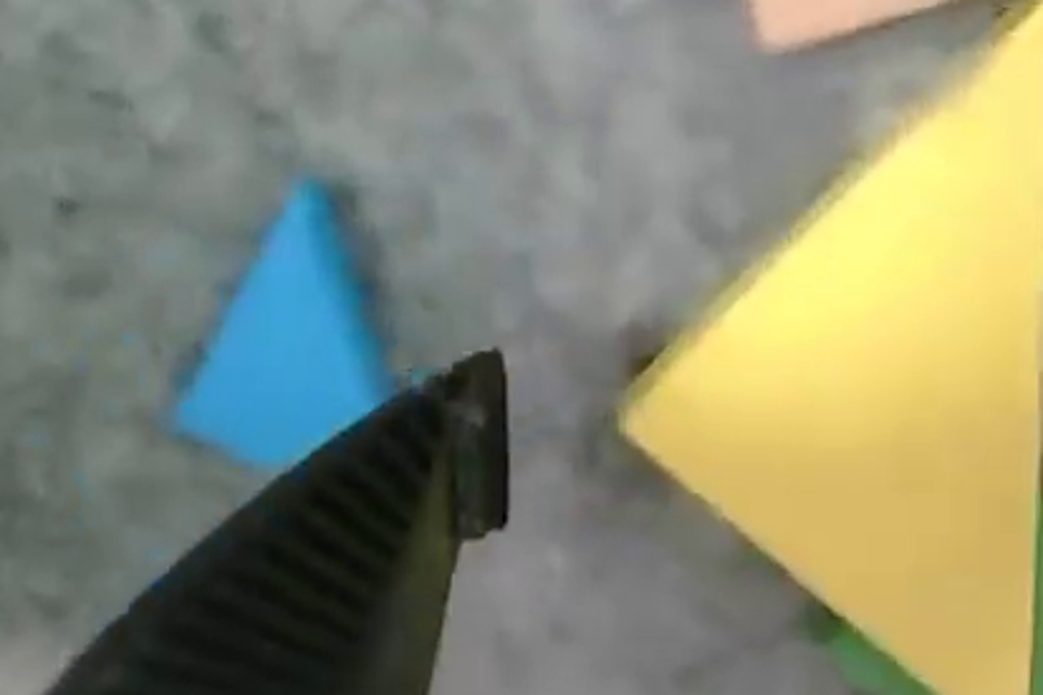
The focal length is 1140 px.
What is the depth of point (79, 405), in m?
0.151
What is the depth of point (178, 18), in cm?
12.8
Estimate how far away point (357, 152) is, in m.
0.135
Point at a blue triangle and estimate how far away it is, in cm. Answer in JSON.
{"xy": [296, 367], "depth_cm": 14.0}
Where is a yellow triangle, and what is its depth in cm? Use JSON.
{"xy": [852, 405], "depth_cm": 13.9}
